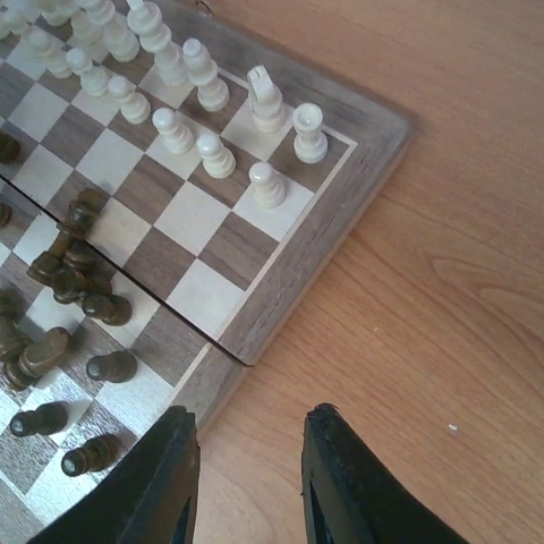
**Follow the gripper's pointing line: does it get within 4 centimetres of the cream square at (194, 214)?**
yes

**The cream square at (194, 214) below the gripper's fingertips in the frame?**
no

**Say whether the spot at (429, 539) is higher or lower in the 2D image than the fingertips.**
lower

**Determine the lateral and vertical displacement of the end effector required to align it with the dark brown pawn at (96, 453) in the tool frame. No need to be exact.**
3 inches to the left; 4 inches down

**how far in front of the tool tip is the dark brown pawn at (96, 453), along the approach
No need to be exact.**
~3 inches

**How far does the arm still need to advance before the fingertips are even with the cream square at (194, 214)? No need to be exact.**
~6 inches

